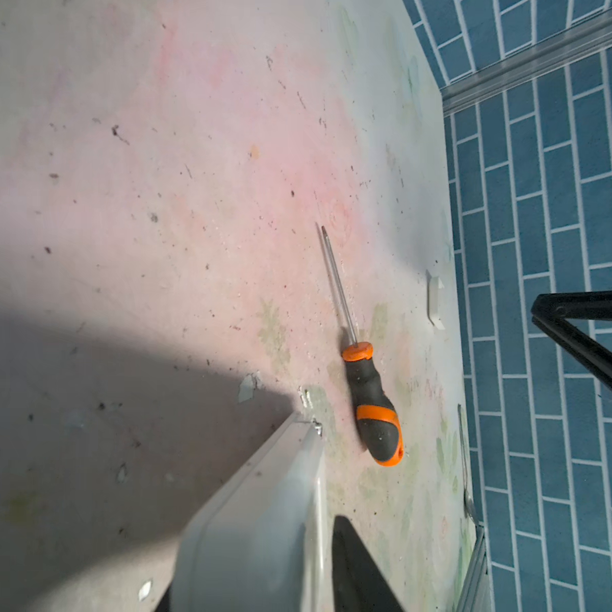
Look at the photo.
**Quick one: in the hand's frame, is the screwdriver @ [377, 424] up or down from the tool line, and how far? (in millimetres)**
The up/down offset of the screwdriver @ [377, 424] from the tool axis, in the gripper frame, is 59 millimetres down.

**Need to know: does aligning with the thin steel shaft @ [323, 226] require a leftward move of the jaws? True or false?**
false

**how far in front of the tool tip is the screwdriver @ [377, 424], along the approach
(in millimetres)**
110 millimetres or so.

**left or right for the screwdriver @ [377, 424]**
Right.

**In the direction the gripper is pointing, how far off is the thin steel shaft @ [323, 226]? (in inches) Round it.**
The thin steel shaft @ [323, 226] is 6 inches ahead.

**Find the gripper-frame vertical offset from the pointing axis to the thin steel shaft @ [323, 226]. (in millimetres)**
The TCP, moving up or down in the end effector's frame to center on the thin steel shaft @ [323, 226], needs to go 49 millimetres up.

